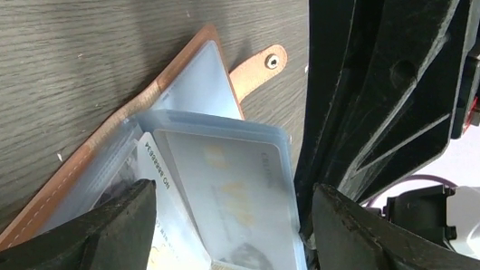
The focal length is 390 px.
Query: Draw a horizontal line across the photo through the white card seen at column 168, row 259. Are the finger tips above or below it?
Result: Above.
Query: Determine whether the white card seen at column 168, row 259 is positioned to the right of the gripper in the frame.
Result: Nope.
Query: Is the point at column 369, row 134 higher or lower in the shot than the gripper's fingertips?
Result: Higher.
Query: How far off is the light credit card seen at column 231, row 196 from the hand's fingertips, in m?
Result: 0.016 m.
